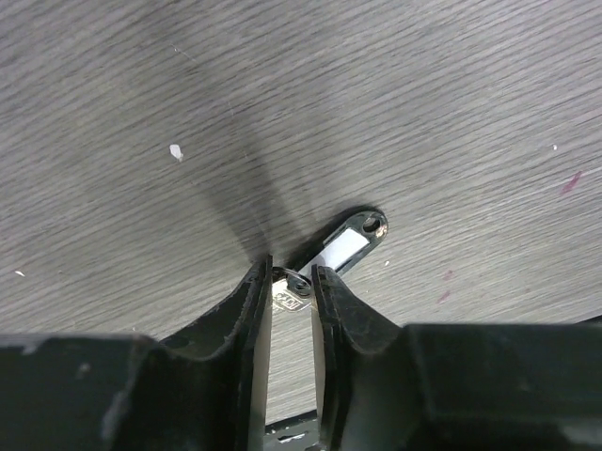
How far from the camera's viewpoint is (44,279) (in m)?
0.140

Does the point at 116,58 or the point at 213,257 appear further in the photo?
the point at 213,257

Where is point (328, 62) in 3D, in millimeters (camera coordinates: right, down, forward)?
(8, -47, 105)

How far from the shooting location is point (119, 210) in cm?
12.6

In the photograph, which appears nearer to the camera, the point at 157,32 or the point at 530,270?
the point at 157,32

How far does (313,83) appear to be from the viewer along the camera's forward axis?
4.27 inches

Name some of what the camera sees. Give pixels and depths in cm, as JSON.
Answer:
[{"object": "small silver key", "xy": [288, 295], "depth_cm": 15.9}, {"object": "white label", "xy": [349, 247], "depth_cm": 14.6}]

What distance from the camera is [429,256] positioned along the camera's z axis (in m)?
0.161

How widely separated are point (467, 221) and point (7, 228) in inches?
6.71

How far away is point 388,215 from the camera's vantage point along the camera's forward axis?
0.144m

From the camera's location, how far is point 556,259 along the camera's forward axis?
174 mm

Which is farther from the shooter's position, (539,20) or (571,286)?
(571,286)

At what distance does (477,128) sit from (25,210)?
6.07 inches

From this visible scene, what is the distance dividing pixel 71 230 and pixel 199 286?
0.169 ft

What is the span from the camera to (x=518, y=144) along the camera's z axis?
0.430 ft

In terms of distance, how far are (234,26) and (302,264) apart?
89 mm

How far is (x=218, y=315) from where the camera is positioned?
0.091 metres

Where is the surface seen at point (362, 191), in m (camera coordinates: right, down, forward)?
(0.022, -0.013, 0.135)
